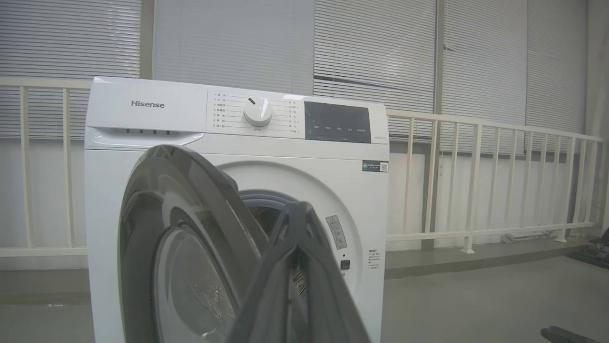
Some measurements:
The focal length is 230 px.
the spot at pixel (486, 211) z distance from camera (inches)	60
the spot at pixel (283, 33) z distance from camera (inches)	46
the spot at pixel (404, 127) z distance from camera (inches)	52
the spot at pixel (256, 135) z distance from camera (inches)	18
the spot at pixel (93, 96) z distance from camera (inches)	16
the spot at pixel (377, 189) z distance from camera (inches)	19
